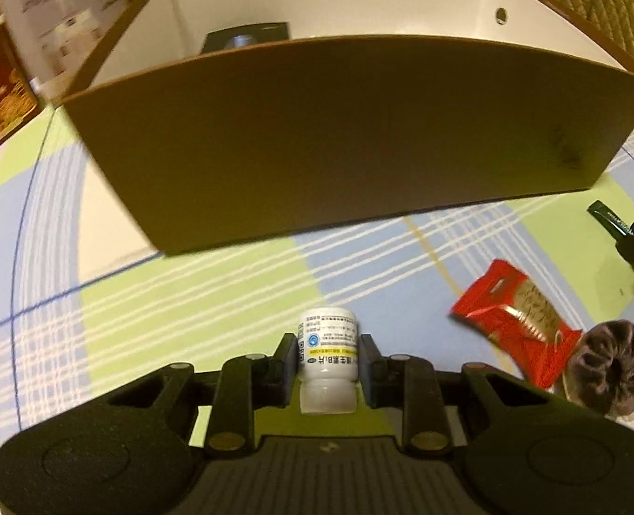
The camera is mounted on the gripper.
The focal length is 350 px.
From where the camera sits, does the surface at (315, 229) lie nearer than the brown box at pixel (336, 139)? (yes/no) No.
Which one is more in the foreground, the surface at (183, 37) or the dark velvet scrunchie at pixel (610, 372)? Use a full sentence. Comparing the surface at (183, 37) with the dark velvet scrunchie at pixel (610, 372), the nearer to the camera is the dark velvet scrunchie at pixel (610, 372).
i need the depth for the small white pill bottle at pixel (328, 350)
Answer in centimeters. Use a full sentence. Looking through the camera, the small white pill bottle at pixel (328, 350) is about 13.8 cm away.
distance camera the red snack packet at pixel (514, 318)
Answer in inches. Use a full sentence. Looking through the camera, the red snack packet at pixel (514, 318) is about 5.8 in away.
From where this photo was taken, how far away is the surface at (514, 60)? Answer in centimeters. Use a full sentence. The range from the camera to the surface at (514, 60) is 11.6 cm.
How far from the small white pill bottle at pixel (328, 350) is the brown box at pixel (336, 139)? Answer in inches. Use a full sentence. A string stretched from the brown box at pixel (336, 139) to the small white pill bottle at pixel (328, 350) would measure 3.6 in.
